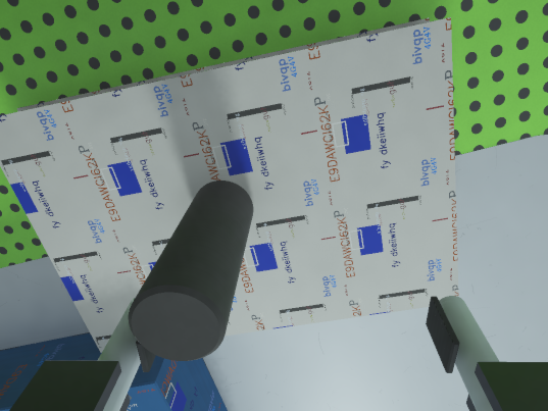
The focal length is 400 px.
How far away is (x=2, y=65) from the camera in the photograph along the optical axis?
18.9 cm

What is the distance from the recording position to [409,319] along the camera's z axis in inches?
9.38

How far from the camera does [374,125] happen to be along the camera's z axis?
163mm

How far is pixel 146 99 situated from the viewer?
164 mm

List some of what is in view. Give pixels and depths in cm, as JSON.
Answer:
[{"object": "book", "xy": [272, 133], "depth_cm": 16.7}, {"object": "cylinder", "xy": [195, 276], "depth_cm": 11.1}]

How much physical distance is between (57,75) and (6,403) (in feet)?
0.566

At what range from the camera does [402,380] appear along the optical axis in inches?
10.22

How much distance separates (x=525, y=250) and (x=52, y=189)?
24.2cm

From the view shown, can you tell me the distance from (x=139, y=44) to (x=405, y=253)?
156mm

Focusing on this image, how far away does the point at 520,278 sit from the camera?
0.728 ft

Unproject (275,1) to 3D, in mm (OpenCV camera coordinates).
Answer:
(1, -87, 171)

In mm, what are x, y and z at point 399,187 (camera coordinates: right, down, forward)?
(55, -8, 173)

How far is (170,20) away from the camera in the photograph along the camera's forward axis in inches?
6.97

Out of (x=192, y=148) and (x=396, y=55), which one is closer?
(x=396, y=55)

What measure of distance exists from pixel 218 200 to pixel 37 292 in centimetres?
15.9

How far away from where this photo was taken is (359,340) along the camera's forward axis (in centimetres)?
24.7

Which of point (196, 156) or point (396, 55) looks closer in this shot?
point (396, 55)
